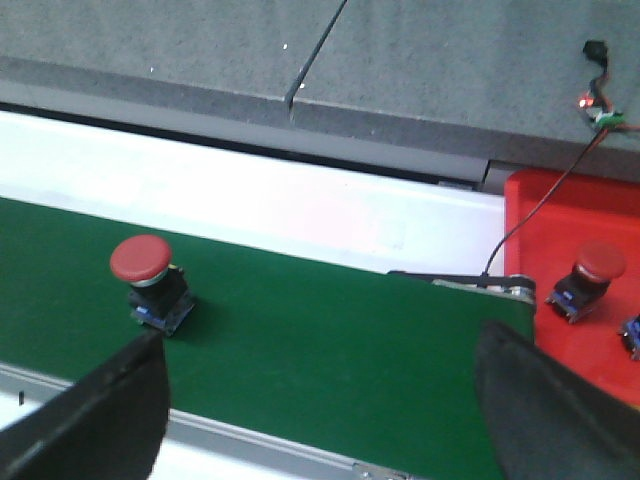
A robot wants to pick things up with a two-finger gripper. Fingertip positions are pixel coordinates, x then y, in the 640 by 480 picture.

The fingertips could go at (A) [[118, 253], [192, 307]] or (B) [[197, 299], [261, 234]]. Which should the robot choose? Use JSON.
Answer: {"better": "A", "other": "misses"}

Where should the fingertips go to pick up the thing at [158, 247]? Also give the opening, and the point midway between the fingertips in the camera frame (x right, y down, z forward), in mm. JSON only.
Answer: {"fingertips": [[107, 299], [193, 263]], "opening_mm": 61, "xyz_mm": [-116, 37, 348]}

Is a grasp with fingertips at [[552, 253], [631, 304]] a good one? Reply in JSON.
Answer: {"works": true}

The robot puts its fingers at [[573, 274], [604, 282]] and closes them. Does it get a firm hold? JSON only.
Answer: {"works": false, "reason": "too_narrow"}

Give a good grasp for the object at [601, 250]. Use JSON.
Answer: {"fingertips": [[555, 261], [624, 298]]}

